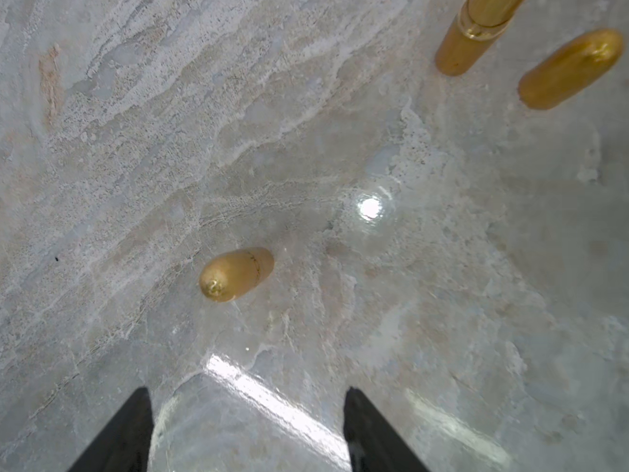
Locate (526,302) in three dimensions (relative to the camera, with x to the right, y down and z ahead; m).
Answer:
(0.099, 0.029, 0.178)

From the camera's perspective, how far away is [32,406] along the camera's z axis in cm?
19.8

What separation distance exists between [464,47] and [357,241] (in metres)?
0.095

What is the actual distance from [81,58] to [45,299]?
16.0 cm

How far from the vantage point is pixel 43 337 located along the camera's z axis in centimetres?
19.7

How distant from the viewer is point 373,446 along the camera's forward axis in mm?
77

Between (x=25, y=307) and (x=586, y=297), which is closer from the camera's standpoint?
(x=586, y=297)

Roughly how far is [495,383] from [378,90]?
0.489ft

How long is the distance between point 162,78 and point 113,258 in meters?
0.114

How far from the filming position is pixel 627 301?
0.575 feet

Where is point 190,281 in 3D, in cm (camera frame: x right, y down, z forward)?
(-7.7, 2.6, 18.8)

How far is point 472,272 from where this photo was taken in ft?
0.586

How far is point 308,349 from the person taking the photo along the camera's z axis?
0.606ft

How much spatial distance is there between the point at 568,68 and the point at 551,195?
0.054 m

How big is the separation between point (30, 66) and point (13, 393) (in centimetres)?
22.4

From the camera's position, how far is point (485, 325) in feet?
0.586

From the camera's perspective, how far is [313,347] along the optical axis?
184mm

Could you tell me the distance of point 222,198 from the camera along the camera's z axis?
0.610 feet

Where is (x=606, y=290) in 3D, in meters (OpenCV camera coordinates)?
(0.130, 0.022, 0.176)
